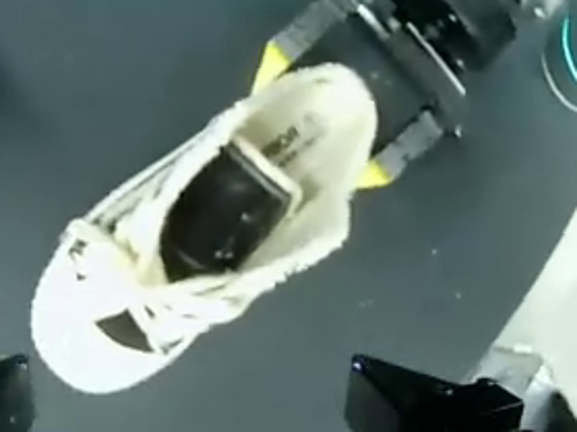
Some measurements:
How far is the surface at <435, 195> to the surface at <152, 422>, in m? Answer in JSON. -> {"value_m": 0.276}
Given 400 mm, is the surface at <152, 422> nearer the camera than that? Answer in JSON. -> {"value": true}
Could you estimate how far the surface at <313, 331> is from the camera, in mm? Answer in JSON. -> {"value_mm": 303}
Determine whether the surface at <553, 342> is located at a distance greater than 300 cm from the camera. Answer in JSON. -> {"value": false}
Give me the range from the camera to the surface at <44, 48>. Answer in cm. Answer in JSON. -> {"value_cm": 26.5}
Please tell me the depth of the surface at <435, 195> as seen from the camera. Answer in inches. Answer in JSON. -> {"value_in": 13.8}
